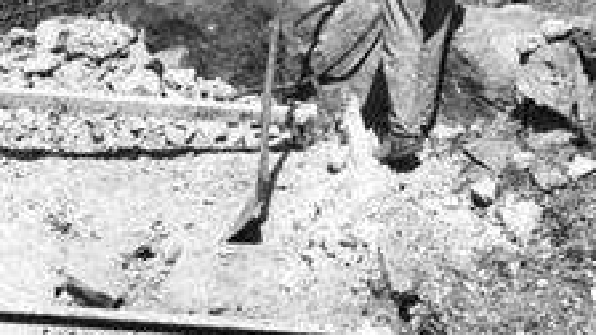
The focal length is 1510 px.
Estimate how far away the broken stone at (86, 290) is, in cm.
521.1
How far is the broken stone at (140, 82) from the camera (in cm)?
671.5
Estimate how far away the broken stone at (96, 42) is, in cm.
699.8
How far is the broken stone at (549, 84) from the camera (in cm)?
572.3
